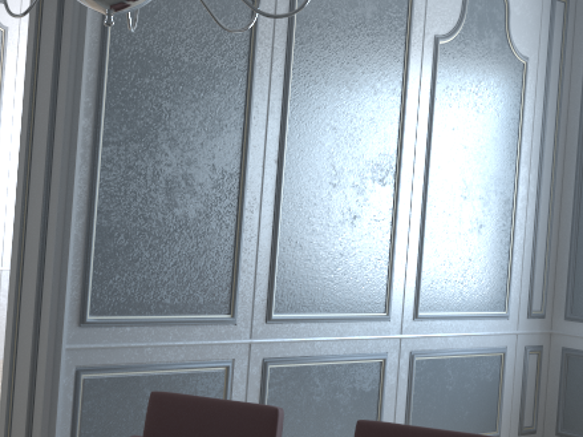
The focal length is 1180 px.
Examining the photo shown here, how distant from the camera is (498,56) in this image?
20.8ft

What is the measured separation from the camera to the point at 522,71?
6.51m

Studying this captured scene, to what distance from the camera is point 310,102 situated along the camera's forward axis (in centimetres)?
536

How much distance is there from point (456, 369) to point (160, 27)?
2594 mm

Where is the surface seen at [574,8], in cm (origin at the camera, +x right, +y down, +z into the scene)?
(162, -121, 683)

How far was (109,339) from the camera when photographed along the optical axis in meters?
4.65

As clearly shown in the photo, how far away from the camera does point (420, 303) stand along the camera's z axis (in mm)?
6009

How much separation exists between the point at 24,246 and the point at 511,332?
3047 mm

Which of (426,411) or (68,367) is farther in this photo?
(426,411)

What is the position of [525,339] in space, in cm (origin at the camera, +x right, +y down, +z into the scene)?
(131, 68, 668)

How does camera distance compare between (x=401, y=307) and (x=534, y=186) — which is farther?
(x=534, y=186)

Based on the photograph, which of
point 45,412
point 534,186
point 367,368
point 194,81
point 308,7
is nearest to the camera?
point 45,412

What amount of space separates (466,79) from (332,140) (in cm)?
106

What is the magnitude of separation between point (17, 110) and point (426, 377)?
12.8 ft

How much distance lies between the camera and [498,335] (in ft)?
21.3

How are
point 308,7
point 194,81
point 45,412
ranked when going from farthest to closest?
1. point 308,7
2. point 194,81
3. point 45,412

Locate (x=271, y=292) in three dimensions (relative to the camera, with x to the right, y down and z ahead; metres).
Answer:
(-0.09, 0.33, 5.25)

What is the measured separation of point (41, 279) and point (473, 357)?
2.72 meters

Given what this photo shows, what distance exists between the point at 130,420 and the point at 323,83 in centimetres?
178

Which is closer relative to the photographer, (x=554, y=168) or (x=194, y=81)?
(x=194, y=81)

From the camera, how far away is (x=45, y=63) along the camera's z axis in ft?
15.0

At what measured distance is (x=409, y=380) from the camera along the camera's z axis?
235 inches

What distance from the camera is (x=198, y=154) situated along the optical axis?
4918 millimetres
